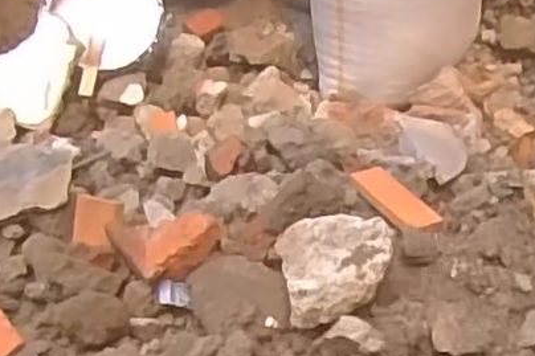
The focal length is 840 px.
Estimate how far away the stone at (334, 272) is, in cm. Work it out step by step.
Edges: (274, 252), (394, 252)
True size ≈ 12.1 cm
Size in pixels = 394 - 274 = 120 px
Distance from the camera = focal length × true size / size in pixels = 840 × 12.1 / 120 = 84.7 cm
